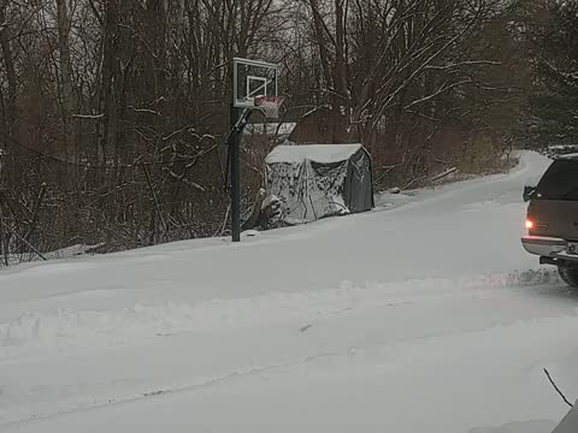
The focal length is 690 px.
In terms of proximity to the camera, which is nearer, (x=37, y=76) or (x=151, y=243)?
(x=151, y=243)

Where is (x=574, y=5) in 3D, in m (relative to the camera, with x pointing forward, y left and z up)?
(20.17, -8.19, 6.07)

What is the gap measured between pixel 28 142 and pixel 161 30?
5.63 meters

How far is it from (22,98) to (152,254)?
1164 cm

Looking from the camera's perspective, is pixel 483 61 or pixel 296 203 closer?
pixel 296 203

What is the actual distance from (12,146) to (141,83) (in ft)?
15.3

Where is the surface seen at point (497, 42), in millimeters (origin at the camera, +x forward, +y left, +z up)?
(28382, -8472, 7073)

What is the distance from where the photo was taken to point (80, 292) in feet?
25.8

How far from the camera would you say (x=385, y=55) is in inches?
1118

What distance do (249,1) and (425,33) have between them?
702 centimetres

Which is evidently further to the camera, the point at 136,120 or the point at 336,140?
the point at 336,140

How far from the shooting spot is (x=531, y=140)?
92.6 feet

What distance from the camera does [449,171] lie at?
105ft

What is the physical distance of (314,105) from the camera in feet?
92.2

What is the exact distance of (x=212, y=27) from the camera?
2396 cm

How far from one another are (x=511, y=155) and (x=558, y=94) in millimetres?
20577

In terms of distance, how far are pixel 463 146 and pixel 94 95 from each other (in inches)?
721

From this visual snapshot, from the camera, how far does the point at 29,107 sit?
20110 millimetres

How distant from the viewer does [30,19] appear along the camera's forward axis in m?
19.8

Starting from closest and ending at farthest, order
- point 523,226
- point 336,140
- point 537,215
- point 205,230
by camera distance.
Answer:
point 537,215 < point 523,226 < point 205,230 < point 336,140

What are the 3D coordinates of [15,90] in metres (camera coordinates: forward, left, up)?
(19.87, 8.10, 3.73)

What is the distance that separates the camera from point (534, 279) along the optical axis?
30.8 feet

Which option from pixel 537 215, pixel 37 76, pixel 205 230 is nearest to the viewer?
pixel 537 215
